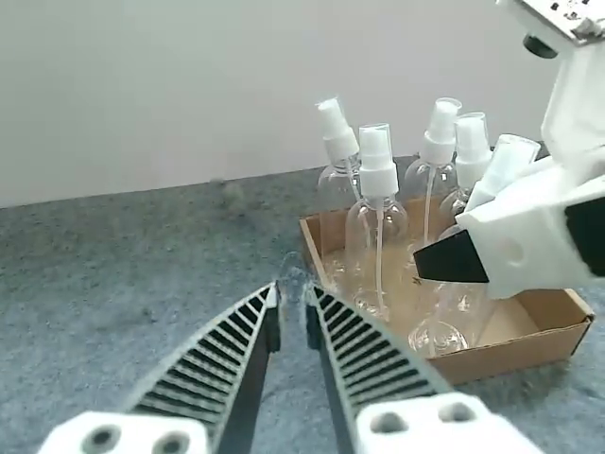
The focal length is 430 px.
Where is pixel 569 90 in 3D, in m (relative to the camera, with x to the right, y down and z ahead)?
(0.091, -0.047, 0.146)

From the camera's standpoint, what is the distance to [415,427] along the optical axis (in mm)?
73

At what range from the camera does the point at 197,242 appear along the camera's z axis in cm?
40.8

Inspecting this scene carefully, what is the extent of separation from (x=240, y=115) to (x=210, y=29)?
89 mm

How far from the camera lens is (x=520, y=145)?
7.28 inches

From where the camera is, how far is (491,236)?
16.6 cm

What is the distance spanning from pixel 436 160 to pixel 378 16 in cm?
20.1

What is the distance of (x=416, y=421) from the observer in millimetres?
74

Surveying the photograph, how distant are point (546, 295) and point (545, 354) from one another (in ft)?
0.137

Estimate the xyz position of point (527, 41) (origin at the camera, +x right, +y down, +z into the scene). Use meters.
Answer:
(0.087, -0.072, 0.165)

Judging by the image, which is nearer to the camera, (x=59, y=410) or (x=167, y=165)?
(x=59, y=410)

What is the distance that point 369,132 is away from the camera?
0.819ft

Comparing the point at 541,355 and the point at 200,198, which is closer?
the point at 541,355

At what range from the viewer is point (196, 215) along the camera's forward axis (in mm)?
447

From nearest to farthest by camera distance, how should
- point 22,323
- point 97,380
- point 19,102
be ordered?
point 97,380 → point 22,323 → point 19,102

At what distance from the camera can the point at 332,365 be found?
0.095 meters

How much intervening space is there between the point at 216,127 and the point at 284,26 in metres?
0.125

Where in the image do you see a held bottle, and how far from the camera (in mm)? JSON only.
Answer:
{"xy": [443, 322], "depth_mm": 294}
